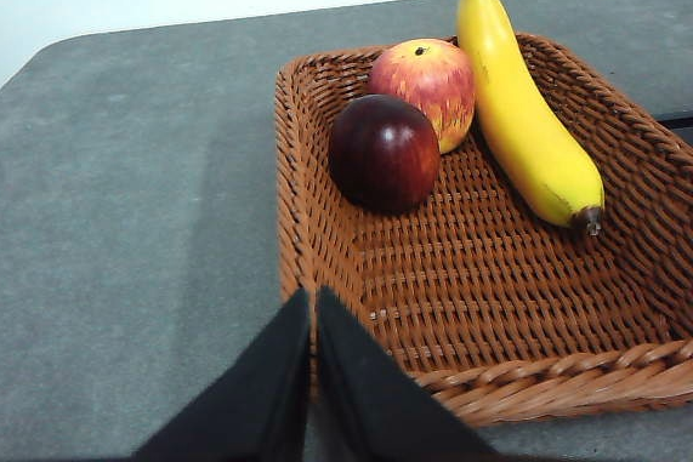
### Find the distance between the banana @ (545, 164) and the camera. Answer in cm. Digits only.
28.8

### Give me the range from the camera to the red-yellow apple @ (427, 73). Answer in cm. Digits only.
33.2

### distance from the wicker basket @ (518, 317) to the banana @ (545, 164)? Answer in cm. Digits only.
8.3

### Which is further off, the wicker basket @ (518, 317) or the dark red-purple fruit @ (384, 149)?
dark red-purple fruit

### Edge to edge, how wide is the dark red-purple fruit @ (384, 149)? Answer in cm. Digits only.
6.1

